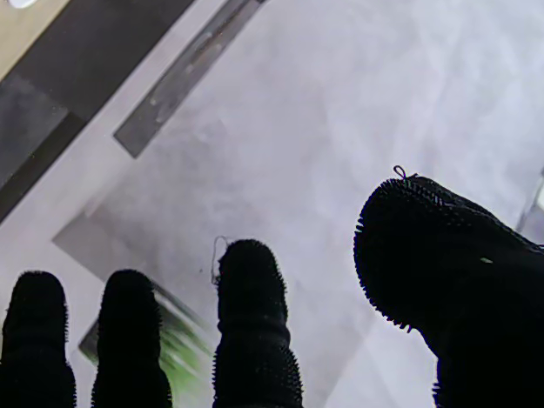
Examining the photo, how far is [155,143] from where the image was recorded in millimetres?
490

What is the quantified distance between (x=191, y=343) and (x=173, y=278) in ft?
0.211

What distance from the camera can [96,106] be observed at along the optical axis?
470mm

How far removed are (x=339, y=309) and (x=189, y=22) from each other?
347mm

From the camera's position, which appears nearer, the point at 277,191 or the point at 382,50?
the point at 277,191

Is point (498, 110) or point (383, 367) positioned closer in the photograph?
point (383, 367)

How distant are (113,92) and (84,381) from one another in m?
0.293

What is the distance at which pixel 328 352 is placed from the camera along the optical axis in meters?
0.495

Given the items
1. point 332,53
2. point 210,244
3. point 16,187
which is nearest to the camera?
point 16,187

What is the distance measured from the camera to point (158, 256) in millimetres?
467

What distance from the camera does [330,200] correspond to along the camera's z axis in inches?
21.37

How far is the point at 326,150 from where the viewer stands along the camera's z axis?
0.556 metres

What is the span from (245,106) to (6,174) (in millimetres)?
265

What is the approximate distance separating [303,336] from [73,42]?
384 mm

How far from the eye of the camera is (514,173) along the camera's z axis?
0.620 meters

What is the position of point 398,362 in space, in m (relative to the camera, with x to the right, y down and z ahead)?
(0.117, 0.155, 0.514)

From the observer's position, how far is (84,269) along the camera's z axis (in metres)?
0.437

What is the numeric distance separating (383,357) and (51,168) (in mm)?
379

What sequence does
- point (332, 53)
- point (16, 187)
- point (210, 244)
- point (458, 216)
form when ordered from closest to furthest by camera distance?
1. point (458, 216)
2. point (16, 187)
3. point (210, 244)
4. point (332, 53)

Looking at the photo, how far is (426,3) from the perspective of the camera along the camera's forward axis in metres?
0.649

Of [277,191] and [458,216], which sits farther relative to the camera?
[277,191]

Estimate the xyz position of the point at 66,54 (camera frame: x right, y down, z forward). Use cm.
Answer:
(-21.2, -15.9, 46.4)

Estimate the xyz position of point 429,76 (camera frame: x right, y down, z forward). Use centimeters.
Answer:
(17.5, -14.9, 62.1)
